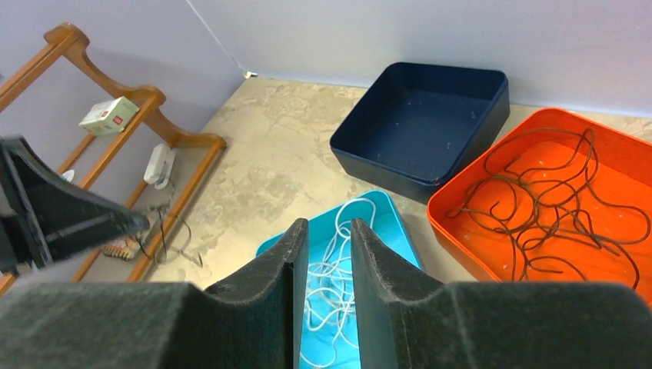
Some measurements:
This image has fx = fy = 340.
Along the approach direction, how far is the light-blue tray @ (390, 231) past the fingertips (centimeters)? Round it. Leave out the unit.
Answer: 14
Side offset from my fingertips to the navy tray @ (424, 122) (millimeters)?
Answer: right 140
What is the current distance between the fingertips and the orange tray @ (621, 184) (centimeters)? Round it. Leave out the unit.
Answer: 35
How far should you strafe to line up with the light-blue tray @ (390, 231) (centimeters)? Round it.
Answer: right 7
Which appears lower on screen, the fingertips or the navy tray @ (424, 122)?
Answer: the fingertips
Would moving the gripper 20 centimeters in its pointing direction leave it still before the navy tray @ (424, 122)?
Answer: yep
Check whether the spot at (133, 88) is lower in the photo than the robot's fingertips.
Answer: nope
